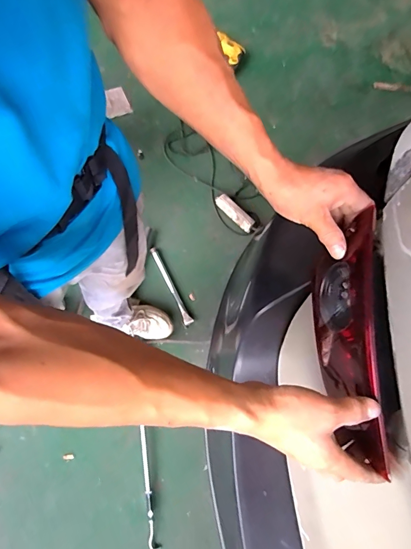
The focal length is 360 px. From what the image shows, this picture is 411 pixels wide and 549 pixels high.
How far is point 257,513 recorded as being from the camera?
56.7 cm

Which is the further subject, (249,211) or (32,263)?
(249,211)

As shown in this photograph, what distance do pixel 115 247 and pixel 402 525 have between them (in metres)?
0.494

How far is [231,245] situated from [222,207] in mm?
163

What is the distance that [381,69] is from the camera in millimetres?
2116

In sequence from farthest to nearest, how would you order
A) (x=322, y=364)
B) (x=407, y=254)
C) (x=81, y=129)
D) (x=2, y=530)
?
(x=2, y=530), (x=322, y=364), (x=407, y=254), (x=81, y=129)

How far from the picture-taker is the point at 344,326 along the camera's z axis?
0.445m

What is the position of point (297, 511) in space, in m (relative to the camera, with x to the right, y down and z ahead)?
(0.132, 0.347, 0.561)

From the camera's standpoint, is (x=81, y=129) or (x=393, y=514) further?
(x=393, y=514)

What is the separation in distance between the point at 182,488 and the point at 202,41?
119.6cm

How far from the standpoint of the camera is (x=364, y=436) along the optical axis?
40.7 cm

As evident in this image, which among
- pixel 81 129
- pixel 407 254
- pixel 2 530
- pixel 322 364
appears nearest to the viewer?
pixel 81 129

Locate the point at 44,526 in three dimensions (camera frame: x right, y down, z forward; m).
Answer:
(-0.485, 0.752, 1.066)

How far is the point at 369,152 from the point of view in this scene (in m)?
0.604

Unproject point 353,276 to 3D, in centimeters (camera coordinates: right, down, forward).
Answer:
(16.2, 0.1, 42.6)

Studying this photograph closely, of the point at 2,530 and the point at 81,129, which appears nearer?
the point at 81,129

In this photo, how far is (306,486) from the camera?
1.757ft

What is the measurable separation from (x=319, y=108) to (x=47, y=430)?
184.8cm

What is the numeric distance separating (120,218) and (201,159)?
1.156m

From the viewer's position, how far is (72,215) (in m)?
0.387

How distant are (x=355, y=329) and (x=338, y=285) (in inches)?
2.60

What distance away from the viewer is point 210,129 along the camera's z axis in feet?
1.296

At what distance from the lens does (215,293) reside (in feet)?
4.601
